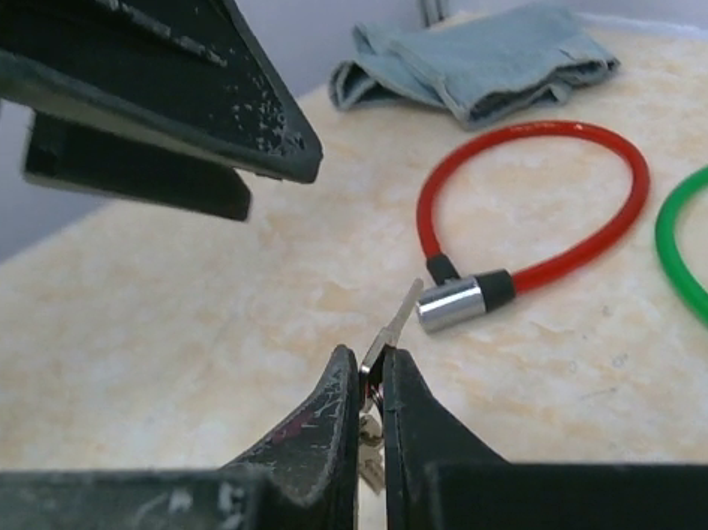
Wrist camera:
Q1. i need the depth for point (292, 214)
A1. 51.1 centimeters

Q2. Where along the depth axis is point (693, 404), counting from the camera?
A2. 27.6 centimeters

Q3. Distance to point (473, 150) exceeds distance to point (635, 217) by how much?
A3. 12.1 centimeters

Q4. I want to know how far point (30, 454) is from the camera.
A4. 37.7 centimeters

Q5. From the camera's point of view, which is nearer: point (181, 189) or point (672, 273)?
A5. Point (181, 189)

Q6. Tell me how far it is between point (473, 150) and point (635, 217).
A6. 16.3 centimeters

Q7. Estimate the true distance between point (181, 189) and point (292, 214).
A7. 29.0 centimeters

